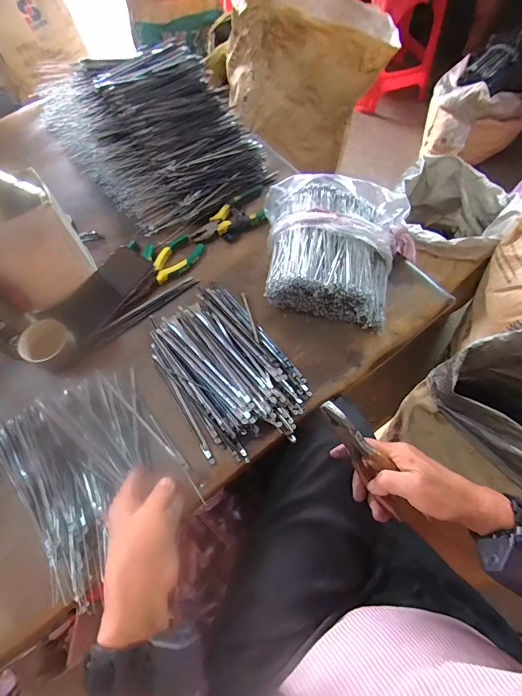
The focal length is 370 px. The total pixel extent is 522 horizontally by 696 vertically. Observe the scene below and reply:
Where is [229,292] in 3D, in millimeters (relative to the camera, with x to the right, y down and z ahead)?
(-49, -85, 565)

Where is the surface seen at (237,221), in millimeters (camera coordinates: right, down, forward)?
(-39, -210, 612)

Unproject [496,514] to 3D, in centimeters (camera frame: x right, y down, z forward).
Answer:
(21.8, 15.4, 33.9)

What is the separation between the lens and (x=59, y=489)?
16.94 inches

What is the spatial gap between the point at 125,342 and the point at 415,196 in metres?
0.975

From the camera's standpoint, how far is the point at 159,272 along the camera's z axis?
1.894 feet

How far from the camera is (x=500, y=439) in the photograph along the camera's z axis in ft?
1.736

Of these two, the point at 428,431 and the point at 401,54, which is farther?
the point at 401,54

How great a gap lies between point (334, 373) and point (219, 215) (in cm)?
33.4

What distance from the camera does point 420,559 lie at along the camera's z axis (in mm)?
453

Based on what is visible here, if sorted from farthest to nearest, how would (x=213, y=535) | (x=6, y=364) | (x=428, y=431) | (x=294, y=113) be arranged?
(x=294, y=113), (x=213, y=535), (x=428, y=431), (x=6, y=364)

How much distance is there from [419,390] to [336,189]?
35.9cm

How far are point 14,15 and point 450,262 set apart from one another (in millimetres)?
2079

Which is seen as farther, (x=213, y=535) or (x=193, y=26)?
(x=193, y=26)

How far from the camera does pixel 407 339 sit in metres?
0.536

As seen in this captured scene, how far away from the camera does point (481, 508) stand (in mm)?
342

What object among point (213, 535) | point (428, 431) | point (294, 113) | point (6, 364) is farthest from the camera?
point (294, 113)

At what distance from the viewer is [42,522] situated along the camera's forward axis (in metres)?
0.415

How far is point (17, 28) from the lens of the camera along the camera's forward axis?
161.3 cm

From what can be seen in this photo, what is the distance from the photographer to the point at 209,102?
636 millimetres

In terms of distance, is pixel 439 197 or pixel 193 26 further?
pixel 193 26

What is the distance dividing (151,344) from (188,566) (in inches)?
24.00

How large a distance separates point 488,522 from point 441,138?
1.850 metres
